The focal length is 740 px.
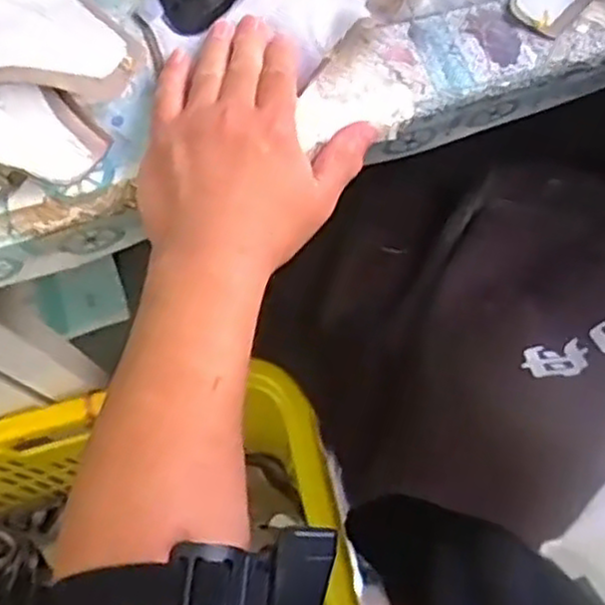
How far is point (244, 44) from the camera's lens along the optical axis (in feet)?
1.528

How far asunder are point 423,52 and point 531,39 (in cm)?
7.6

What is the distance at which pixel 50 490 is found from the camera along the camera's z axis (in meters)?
1.013

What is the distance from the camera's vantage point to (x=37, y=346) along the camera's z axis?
67.1 centimetres

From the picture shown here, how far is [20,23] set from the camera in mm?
447

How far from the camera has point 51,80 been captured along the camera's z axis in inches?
17.64

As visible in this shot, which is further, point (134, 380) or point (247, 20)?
point (247, 20)

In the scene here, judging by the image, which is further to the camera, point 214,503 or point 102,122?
point 102,122

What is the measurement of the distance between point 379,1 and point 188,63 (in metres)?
0.137

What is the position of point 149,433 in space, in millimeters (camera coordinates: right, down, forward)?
(-73, 61, 383)

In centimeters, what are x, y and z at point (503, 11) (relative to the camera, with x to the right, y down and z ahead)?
(14.0, -20.3, 48.3)

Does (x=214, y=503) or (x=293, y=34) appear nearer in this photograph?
(x=214, y=503)

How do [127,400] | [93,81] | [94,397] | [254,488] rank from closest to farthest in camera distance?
[127,400] < [93,81] < [94,397] < [254,488]

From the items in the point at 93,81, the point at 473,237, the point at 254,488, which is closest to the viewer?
the point at 93,81

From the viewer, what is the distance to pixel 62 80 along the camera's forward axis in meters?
0.448

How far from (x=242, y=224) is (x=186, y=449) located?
0.120 m

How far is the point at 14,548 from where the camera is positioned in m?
0.995

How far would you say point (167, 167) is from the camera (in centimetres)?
42.0

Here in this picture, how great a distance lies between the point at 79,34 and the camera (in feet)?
1.465

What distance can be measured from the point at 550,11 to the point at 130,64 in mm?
281

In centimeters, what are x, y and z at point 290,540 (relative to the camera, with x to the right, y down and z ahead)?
(-0.4, 11.7, 39.5)

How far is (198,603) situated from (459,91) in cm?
32.7

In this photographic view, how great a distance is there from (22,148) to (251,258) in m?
0.149
